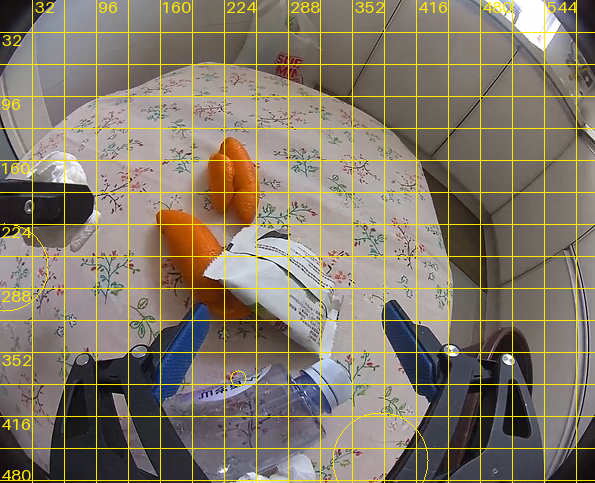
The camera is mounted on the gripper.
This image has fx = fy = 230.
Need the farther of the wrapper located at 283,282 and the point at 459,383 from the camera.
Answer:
the wrapper located at 283,282
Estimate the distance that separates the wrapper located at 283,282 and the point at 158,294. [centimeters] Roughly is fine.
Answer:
9 centimetres
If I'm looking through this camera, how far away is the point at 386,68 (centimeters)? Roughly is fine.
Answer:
59 centimetres
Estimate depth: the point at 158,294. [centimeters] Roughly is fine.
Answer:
14 centimetres
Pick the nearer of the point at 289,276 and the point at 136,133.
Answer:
the point at 289,276
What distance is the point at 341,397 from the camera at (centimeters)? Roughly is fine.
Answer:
11 centimetres
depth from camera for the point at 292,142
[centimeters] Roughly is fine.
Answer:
25 centimetres
